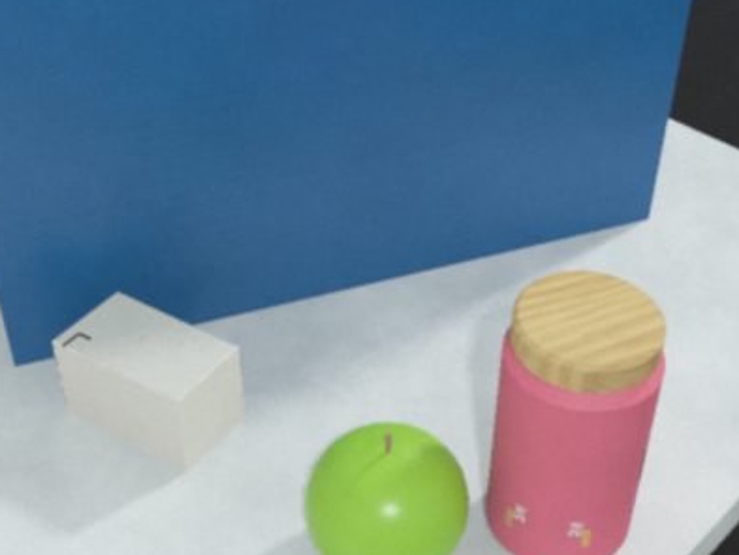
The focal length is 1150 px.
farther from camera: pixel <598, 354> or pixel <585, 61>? pixel <585, 61>
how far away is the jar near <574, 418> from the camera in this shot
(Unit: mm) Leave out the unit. 438
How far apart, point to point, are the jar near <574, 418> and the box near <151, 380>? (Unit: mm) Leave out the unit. 199
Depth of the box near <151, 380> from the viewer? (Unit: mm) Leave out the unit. 530
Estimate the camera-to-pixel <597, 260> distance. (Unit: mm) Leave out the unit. 678
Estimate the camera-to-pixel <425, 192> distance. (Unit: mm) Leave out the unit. 634
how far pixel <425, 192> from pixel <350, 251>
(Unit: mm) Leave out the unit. 53
